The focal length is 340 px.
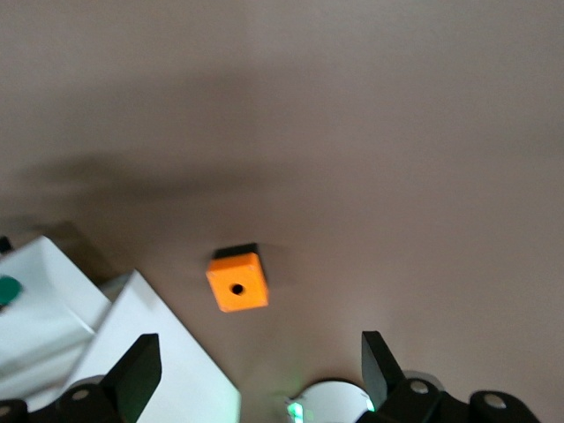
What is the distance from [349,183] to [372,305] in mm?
242

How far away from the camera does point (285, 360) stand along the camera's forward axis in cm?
67.5

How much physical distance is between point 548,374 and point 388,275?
1.414ft

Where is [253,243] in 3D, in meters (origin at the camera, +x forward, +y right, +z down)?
(0.552, -0.045, 0.051)

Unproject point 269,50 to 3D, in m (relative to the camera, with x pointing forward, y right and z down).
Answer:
(0.426, -0.015, -0.201)

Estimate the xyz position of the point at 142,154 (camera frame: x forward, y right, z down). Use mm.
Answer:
(490, -200, -81)

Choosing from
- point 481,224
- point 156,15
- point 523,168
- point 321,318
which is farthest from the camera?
point 321,318

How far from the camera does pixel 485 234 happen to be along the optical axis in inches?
21.18

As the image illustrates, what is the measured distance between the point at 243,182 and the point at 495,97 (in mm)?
361

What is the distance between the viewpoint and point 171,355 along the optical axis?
55.8cm

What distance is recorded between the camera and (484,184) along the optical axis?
50.0 centimetres

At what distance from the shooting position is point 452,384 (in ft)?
2.292

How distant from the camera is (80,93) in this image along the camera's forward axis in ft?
1.486

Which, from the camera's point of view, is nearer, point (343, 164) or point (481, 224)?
point (343, 164)

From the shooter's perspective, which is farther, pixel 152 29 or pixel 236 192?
pixel 236 192

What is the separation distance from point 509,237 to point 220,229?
0.462 m

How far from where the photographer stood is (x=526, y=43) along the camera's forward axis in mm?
416

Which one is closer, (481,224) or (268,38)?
(268,38)

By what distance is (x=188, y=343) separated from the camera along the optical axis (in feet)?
2.029

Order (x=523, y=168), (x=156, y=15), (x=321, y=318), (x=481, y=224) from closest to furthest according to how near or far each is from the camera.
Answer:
1. (x=156, y=15)
2. (x=523, y=168)
3. (x=481, y=224)
4. (x=321, y=318)

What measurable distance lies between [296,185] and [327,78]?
0.155 m

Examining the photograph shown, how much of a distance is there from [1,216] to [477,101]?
72.6cm

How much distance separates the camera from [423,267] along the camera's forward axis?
1.864 ft
